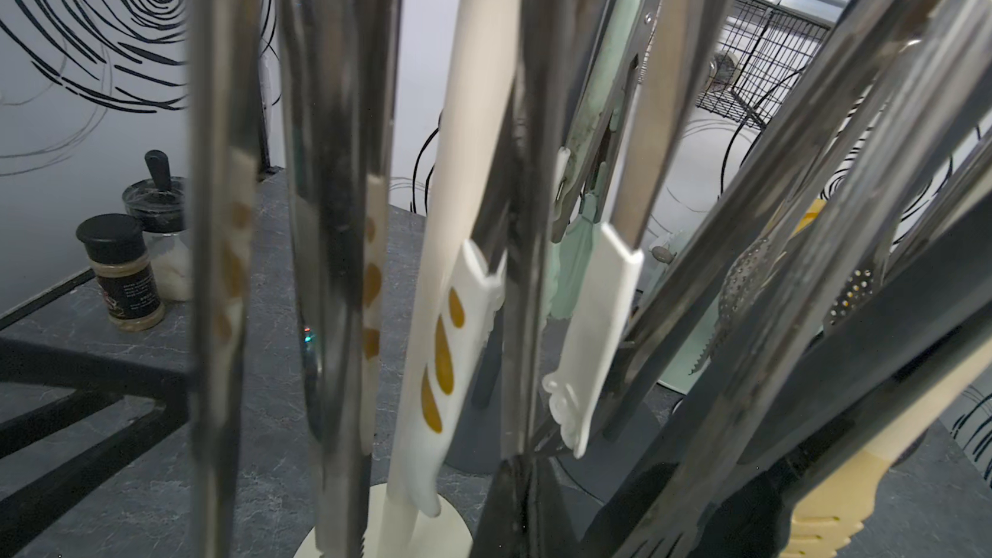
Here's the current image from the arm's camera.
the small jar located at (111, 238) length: 11 centimetres
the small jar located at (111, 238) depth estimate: 34 centimetres
